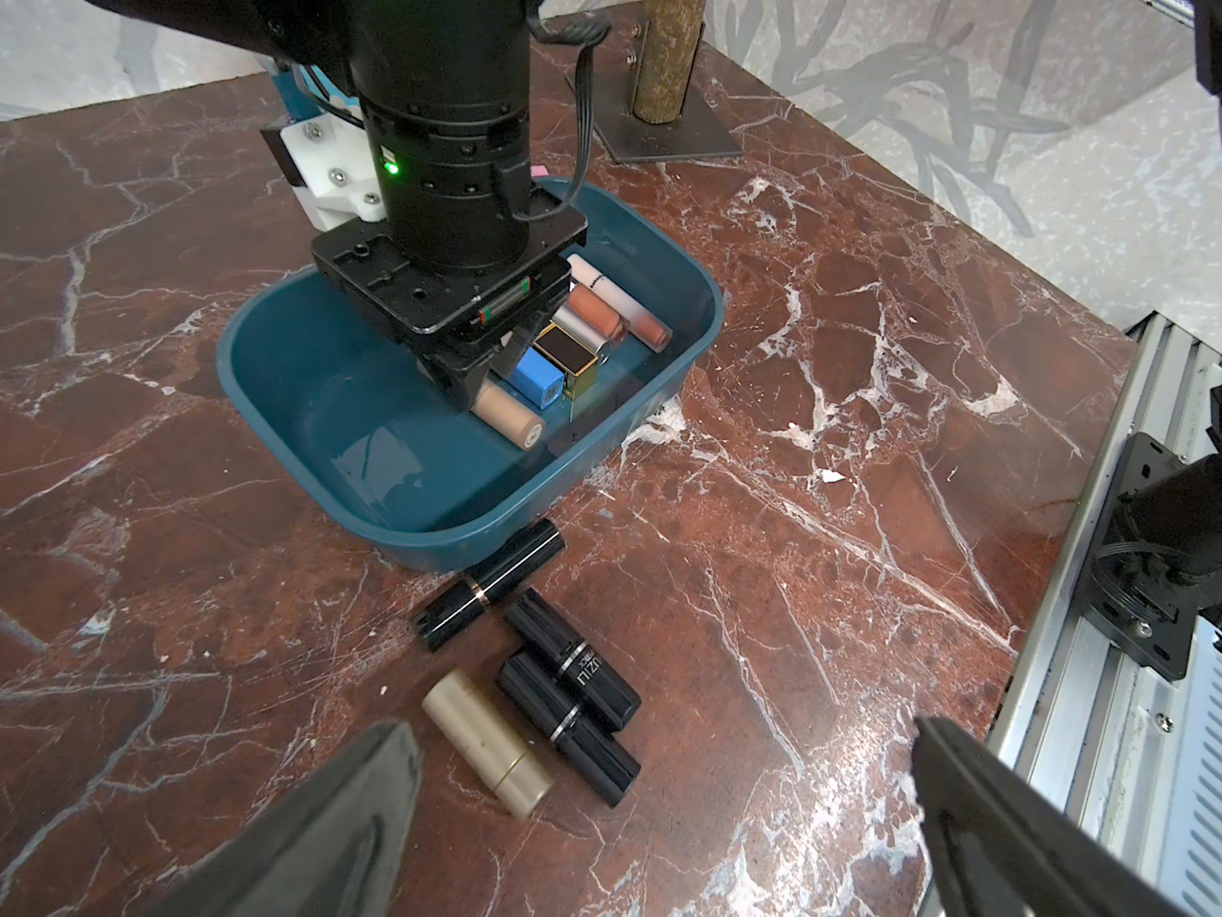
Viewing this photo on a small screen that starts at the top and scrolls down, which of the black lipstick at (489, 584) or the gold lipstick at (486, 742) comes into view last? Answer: the gold lipstick
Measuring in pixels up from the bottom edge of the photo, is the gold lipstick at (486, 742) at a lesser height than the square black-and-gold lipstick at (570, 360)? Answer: yes
